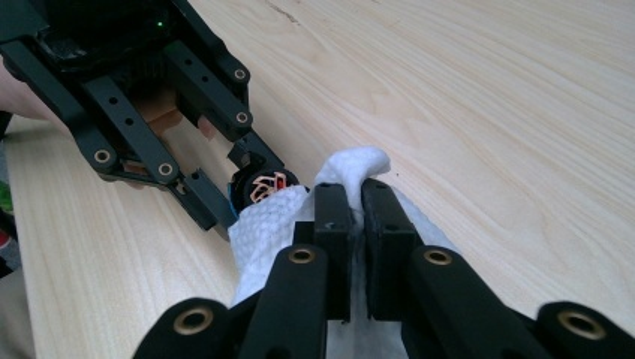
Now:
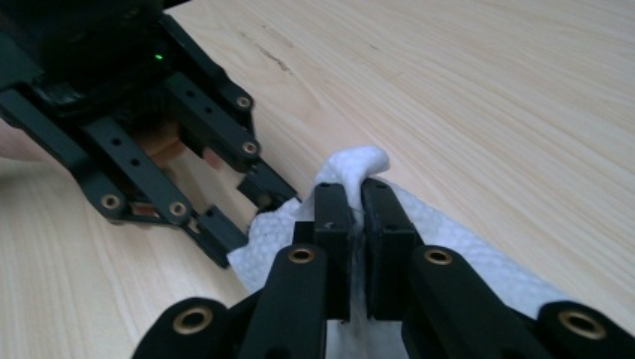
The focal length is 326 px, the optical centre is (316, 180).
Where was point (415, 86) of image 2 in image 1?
[412, 31]
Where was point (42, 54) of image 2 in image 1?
moved
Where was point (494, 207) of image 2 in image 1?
[478, 124]
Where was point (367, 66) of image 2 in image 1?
[368, 17]
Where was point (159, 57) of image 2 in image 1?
moved
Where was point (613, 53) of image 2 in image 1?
out of view
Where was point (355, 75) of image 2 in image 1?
[357, 24]
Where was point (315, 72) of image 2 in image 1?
[320, 23]
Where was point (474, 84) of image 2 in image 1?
[465, 29]
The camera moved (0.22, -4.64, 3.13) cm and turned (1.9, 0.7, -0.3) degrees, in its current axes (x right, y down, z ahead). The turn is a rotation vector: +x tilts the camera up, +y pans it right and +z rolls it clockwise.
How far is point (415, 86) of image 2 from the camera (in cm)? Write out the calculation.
Same point in image 1: (412, 31)
Lens distortion: small
Corrected for the turn = (412, 31) rotated by (-1.9, -0.7, 0.3) degrees = (407, 45)
Parallax in y = 45 - 86 = -41 px
Pixels from centre = 45 - 180 = -135 px
Depth = (focal length * move down - pixels from centre * move ahead) / parallax = (326 * (-4.64) - (-135) * 3.13) / (-41) = (-1512.64 - (-422.55)) / (-41) = -1090.09 / (-41) = 26.6 cm
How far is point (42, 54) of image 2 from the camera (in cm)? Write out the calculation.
Same point in image 1: it moved, so can't triangulate
Depth ~ 10.1 cm
